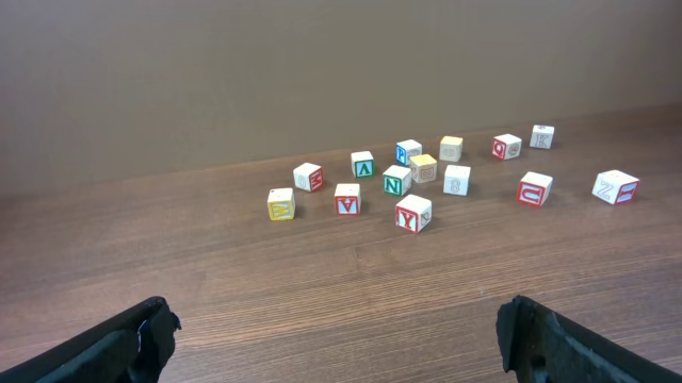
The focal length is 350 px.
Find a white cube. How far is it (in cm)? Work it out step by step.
Pixel: (616, 185)
Endpoints: (609, 203), (622, 171)
Apparent size = √((622 - 609)² + (203 - 171)²) = 35 px
True size ≈ 4.2 cm
Distance = focal length × true size / apparent size = 350 × 4.2 / 35 = 42.0 cm
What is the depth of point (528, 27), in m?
0.584
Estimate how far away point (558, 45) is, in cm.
60.9
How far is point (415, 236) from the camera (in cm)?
39.6
